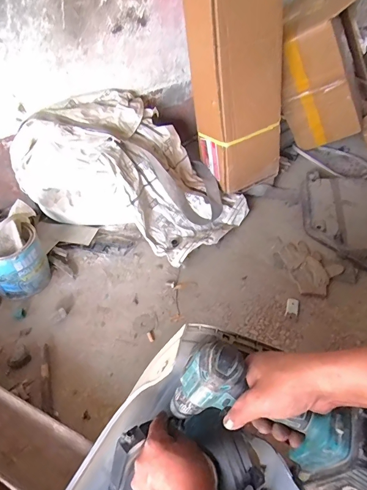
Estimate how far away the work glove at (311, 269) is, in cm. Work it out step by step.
Endpoints: (278, 252), (329, 283)
Real size ≈ 18.0 cm
Size in the image = √((329 − 278)² + (283 − 252)²) = 60 px
Focal length ≈ 350 px
Distance from the camera = focal length × real size ÷ size in the image = 350 × 18.0 ÷ 60 = 105.0 cm
